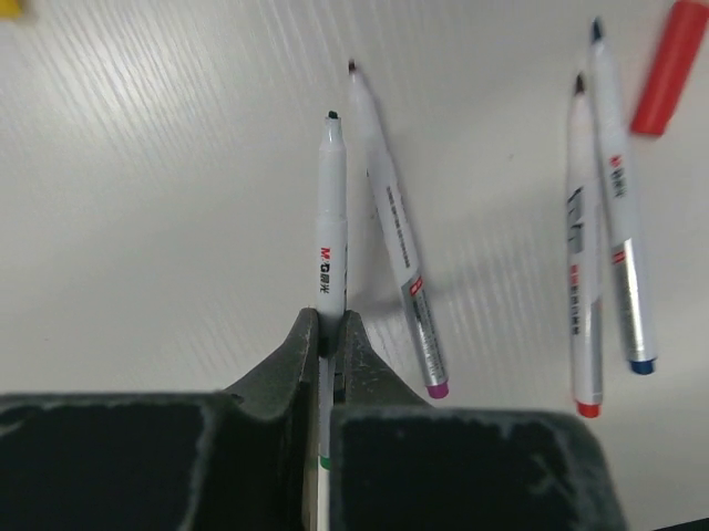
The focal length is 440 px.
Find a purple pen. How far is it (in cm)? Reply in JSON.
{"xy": [397, 243], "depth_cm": 16.1}
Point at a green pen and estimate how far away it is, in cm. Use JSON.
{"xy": [330, 211], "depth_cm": 12.7}
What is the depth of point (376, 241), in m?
0.17
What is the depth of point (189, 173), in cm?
16.0
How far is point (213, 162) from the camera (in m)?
0.16
